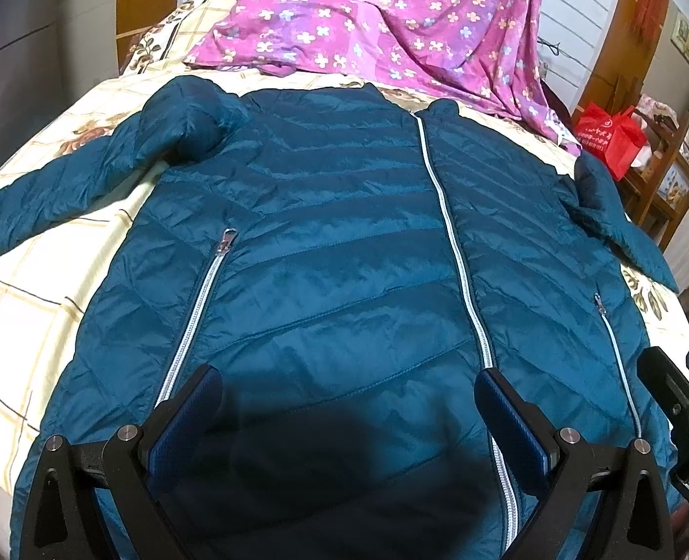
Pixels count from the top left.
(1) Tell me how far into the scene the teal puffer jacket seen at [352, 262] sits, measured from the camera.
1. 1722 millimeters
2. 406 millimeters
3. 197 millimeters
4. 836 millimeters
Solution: 3.
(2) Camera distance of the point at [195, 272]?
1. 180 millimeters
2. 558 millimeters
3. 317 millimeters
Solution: 1.
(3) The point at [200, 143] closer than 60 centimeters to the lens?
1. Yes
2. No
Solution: 1.
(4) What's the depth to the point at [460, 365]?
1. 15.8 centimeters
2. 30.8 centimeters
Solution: 1.
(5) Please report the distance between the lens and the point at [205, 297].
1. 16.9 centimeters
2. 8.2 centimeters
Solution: 1.
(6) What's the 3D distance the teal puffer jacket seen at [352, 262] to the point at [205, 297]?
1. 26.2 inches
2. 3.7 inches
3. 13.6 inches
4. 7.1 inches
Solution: 2.
